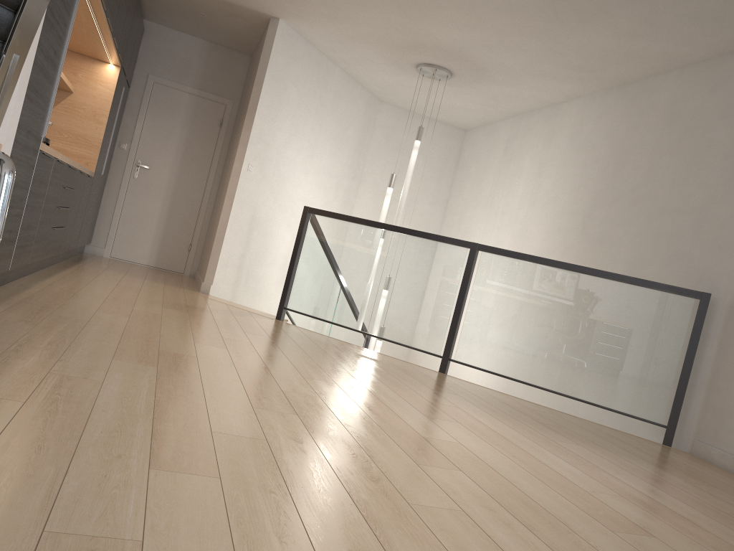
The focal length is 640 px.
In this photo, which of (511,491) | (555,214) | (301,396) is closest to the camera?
(511,491)

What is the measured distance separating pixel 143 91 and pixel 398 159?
3148 mm

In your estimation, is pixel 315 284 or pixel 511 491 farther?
pixel 315 284

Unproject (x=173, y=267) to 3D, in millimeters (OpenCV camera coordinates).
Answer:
(-2266, -97, 7456)

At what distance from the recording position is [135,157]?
7.27 m

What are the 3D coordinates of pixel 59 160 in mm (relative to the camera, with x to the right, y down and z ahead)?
(-1983, -743, 4103)

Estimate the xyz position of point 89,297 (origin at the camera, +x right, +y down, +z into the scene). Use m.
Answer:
(-1.77, 0.14, 4.06)

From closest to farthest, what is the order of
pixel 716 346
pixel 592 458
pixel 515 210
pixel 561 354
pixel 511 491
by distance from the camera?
pixel 511 491, pixel 592 458, pixel 716 346, pixel 561 354, pixel 515 210

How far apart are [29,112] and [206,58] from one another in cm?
459

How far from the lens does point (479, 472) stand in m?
2.32

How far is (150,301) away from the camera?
4.57 metres

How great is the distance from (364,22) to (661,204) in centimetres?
291

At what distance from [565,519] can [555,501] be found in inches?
6.7

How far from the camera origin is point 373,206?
319 inches

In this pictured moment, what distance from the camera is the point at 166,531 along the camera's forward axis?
4.26 ft

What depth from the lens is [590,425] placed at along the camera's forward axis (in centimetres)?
409

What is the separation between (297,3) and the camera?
5.53 metres

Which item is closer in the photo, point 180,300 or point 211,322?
point 211,322

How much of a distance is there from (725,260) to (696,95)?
1355 millimetres

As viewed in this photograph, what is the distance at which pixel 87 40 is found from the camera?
530 centimetres

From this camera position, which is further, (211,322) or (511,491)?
(211,322)

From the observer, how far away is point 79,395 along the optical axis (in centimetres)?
203

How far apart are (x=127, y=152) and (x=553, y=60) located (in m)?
4.68
